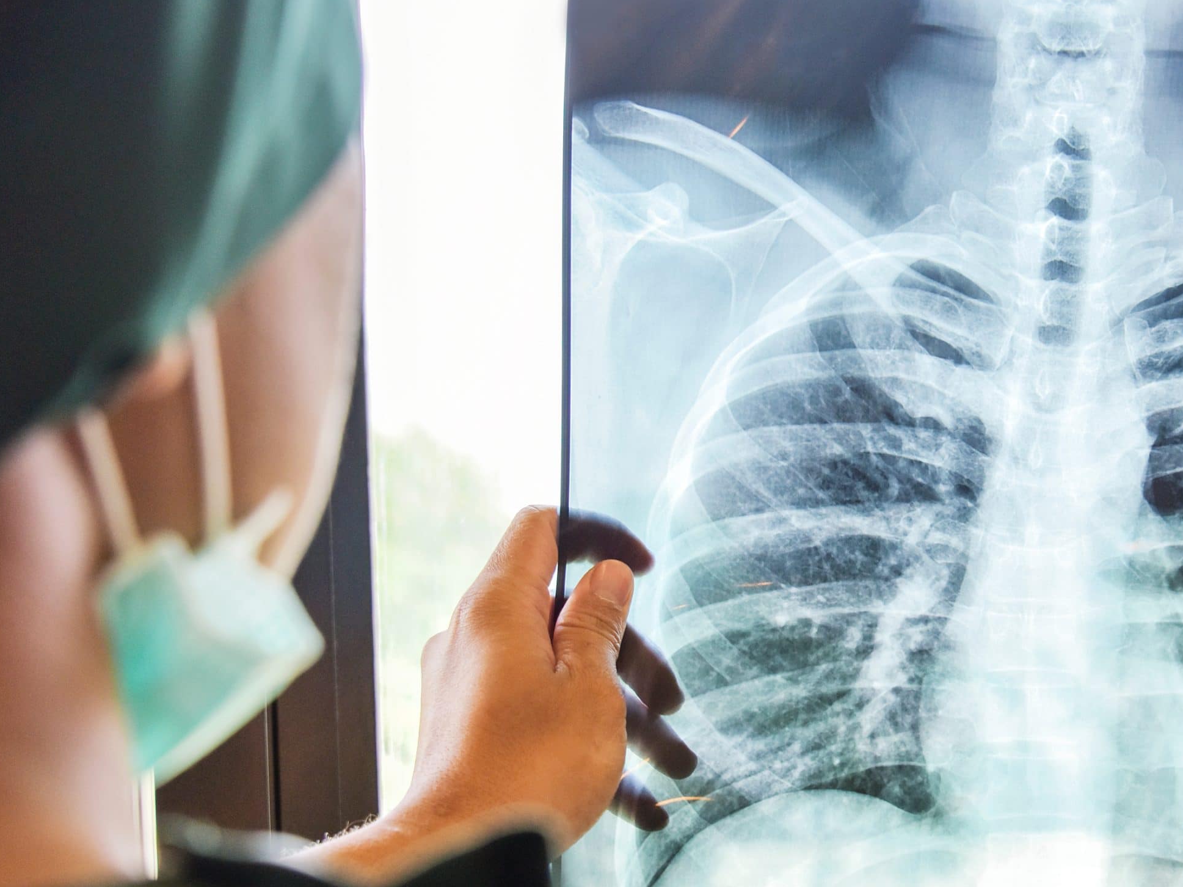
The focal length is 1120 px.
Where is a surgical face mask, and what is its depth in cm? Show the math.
Pixel: (196, 600)
Opposite edges: (196, 319), (201, 755)
Size in the image = √((201 − 196)² + (755 − 319)²) = 436 px
Actual size ≈ 11.0 cm
Depth = focal length × actual size ÷ size in the image = 1120 × 11.0 ÷ 436 = 28.3 cm
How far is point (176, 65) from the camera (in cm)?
23.1
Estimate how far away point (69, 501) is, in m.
0.25
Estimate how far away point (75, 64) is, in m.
0.23
